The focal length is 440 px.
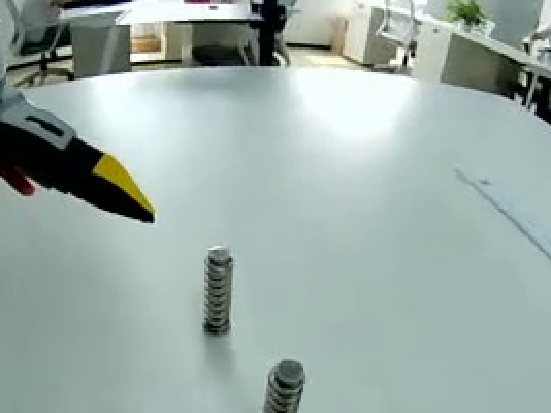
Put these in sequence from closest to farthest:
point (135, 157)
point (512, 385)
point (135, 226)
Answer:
point (512, 385) → point (135, 226) → point (135, 157)

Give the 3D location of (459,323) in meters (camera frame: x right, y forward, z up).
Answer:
(0.138, 0.296, -0.079)

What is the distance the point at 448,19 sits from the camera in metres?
3.594

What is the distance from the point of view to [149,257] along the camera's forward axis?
31.3 cm

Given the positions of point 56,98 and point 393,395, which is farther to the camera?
point 56,98

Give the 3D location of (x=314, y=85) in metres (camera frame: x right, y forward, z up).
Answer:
(0.073, 0.770, 0.220)

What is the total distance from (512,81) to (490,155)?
11.139 ft

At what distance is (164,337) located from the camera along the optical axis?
0.249m

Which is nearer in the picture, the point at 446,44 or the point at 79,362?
the point at 79,362

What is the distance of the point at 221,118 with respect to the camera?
569mm

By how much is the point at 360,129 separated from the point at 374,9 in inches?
152.02

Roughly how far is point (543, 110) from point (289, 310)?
12.567 feet

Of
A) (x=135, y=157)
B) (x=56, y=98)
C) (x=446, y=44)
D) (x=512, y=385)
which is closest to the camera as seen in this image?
(x=512, y=385)

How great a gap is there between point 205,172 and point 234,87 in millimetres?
313

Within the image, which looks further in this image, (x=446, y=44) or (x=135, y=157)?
(x=446, y=44)

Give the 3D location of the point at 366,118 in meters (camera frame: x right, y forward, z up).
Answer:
(0.136, 0.644, 0.136)

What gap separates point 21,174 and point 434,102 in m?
0.760

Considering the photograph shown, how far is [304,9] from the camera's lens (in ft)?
13.960

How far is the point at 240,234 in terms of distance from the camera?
351mm

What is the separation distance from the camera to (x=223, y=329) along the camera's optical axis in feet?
0.846

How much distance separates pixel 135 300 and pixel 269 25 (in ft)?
2.815

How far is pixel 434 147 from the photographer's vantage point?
0.593 m

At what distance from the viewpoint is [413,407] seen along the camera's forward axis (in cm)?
22.8
